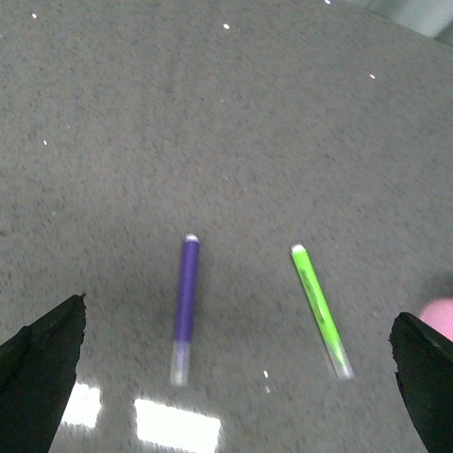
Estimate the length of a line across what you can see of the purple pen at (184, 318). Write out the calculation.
Actual span ≈ 13.3 cm
Endpoints: (178, 385), (192, 235)
Span in the image = √((192 − 178)² + (385 − 235)²) = 151 px
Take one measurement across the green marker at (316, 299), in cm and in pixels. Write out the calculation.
Actual span ≈ 13.5 cm
Endpoints: (296, 244), (347, 378)
Span in the image = √((347 − 296)² + (378 − 244)²) = 143 px
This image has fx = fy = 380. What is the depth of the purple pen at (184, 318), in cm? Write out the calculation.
Distance from the camera = focal length × actual span / span in the image = 380 × 13.3 / 151 = 33.5 cm
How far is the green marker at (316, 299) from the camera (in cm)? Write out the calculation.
Distance from the camera = focal length × actual span / span in the image = 380 × 13.5 / 143 = 35.9 cm
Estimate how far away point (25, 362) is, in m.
0.076
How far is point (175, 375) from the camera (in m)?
0.322
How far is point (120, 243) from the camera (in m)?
0.349
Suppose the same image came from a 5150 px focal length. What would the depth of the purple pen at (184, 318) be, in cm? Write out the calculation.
Distance from the camera = focal length × actual span / span in the image = 5150 × 13.3 / 151 = 453.6 cm
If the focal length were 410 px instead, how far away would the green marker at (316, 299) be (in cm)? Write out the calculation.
Distance from the camera = focal length × actual span / span in the image = 410 × 13.5 / 143 = 38.7 cm
